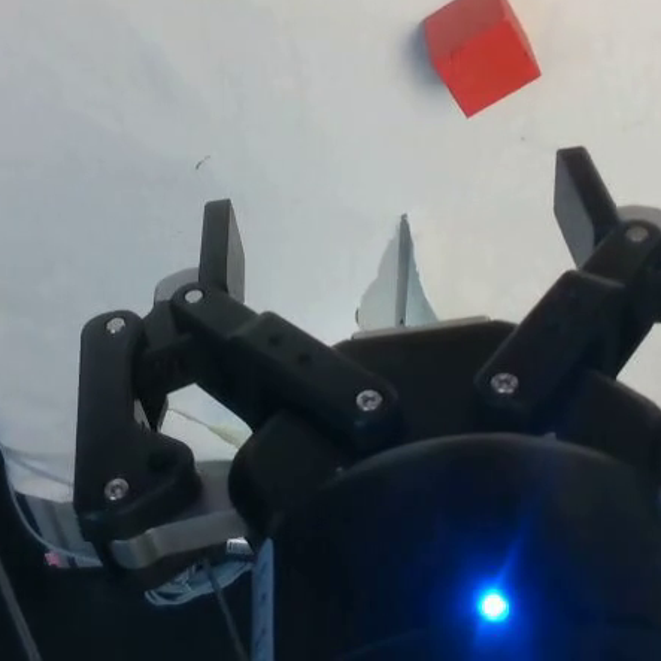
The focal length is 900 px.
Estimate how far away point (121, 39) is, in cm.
58.1
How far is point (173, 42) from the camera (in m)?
0.582
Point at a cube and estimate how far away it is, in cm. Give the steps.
Location: (482, 47)
Edge pixels: (450, 1), (505, 96)
Span in pixels = sqrt((505 - 450)^2 + (96 - 1)^2) = 110 px
Physical span ≈ 6.8 cm
Depth = focal length * physical span / span in pixels = 900 * 6.8 / 110 = 55.6 cm
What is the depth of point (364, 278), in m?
0.729
